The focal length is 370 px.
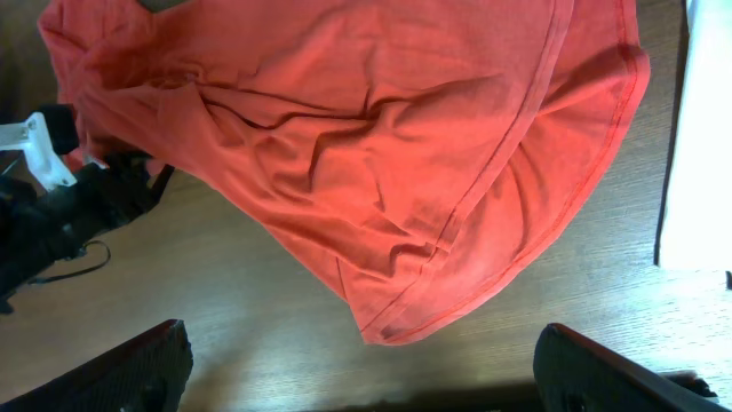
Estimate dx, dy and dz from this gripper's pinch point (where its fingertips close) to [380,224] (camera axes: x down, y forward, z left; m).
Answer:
(-0.015, 0.284, -0.018)

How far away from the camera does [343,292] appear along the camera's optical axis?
404mm

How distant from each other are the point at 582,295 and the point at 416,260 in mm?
158

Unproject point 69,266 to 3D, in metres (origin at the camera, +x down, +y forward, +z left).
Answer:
(0.093, 0.560, 0.447)

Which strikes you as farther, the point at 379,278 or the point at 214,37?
the point at 214,37

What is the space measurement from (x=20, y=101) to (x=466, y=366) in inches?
27.43

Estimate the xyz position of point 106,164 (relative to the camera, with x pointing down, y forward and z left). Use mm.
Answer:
(-40, 360, 251)

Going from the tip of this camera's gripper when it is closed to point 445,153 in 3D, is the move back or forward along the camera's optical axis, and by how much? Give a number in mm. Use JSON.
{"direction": "forward", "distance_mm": 253}

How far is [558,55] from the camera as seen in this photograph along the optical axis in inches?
12.21

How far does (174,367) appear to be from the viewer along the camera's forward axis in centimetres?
8.7

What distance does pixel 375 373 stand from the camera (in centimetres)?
43.1

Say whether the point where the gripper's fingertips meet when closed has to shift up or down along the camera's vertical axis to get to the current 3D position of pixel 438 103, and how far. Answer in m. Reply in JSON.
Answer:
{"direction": "up", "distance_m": 0.128}

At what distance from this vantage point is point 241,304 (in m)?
0.472

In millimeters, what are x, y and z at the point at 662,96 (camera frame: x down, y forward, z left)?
(-89, 300, -245)

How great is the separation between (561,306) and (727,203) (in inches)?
6.08

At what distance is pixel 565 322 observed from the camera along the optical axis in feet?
1.169

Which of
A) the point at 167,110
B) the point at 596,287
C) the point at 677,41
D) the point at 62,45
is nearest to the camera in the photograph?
the point at 677,41

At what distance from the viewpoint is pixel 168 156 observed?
0.412 meters

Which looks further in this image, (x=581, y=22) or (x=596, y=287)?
(x=596, y=287)

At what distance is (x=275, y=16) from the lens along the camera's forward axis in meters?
0.383

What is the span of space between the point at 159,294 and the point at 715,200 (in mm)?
621

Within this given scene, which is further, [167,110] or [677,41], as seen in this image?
[167,110]

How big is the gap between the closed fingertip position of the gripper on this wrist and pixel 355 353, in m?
0.366

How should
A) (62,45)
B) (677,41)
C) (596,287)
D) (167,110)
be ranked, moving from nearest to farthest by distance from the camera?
(677,41) → (596,287) → (167,110) → (62,45)

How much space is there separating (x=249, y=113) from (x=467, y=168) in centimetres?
23.7

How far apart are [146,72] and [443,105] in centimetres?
35.0

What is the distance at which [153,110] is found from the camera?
413 mm
